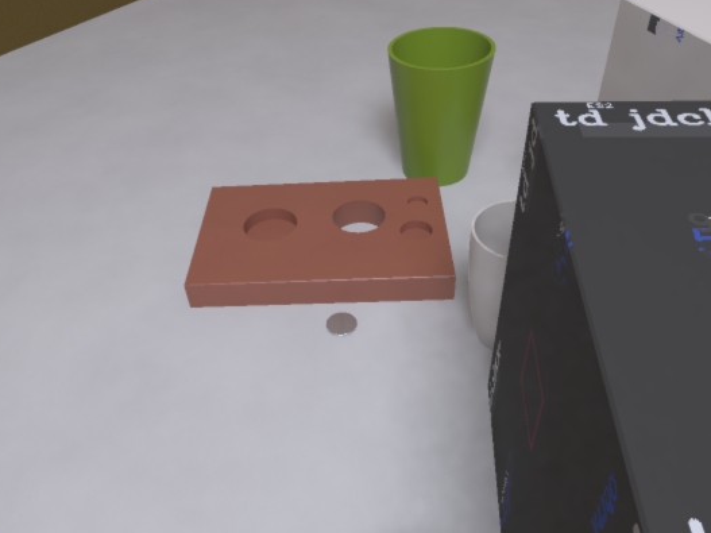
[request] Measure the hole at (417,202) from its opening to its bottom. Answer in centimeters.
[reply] 0.4cm
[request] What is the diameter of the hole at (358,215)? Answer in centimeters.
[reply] 3.5cm
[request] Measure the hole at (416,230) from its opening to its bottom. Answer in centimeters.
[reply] 0.7cm
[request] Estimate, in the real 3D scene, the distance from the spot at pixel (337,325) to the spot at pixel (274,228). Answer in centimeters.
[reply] 9.6cm
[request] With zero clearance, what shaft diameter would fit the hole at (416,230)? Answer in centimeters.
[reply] 2.1cm
